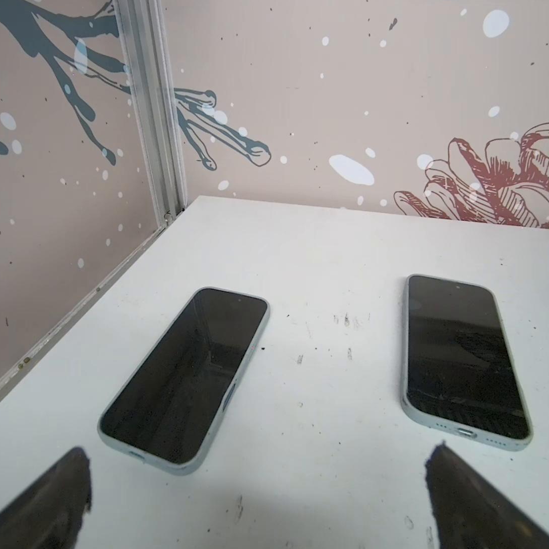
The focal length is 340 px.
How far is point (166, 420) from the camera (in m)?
0.222
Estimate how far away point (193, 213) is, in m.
0.474
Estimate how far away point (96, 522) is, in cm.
18.2
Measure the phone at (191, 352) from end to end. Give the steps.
True size: about 14.6 cm
Endpoints: (142, 459), (221, 289)
Apparent size = sqrt((221 - 142)^2 + (459 - 289)^2) = 187 px
